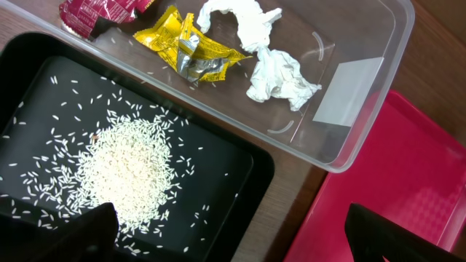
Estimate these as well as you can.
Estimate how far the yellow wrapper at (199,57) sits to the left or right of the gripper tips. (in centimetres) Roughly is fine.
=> 3 left
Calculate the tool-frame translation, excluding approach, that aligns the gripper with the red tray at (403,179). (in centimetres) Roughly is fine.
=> 27 right; 16 down
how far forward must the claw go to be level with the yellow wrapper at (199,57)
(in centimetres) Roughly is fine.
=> 18
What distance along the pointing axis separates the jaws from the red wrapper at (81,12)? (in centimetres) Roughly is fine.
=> 17
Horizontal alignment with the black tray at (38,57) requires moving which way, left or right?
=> left
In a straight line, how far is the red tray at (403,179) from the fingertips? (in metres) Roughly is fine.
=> 0.39
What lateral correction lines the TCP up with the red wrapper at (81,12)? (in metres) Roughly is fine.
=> 0.14 left
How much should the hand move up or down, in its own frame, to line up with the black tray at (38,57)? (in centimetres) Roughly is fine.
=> 4 up
